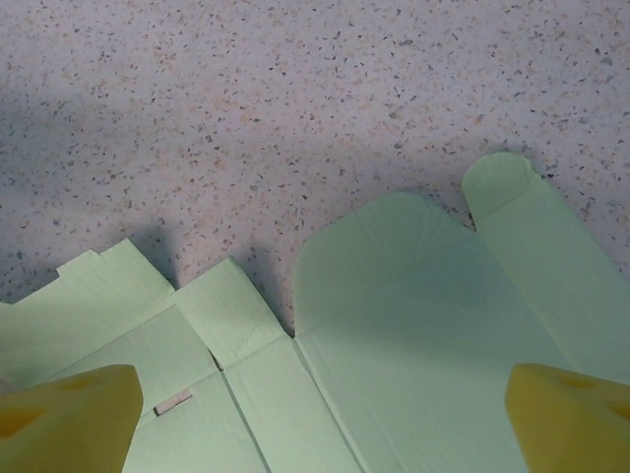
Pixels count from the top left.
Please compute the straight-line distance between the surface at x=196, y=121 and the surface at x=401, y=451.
19.7 centimeters
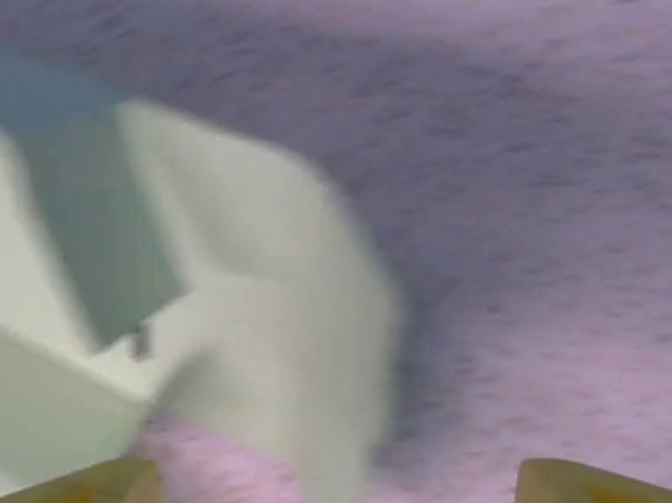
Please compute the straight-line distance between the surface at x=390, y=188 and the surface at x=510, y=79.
5.0 centimeters
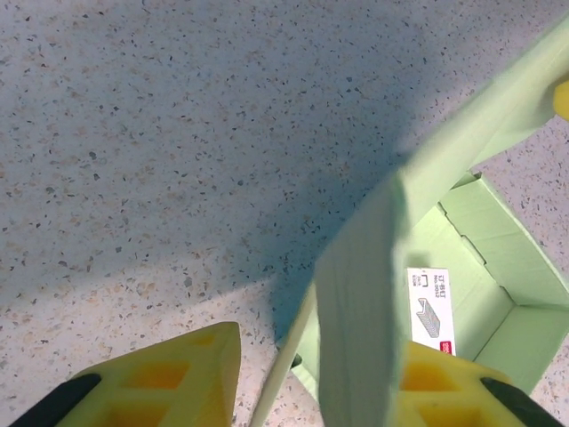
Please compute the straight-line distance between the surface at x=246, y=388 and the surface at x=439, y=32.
29.4 centimeters
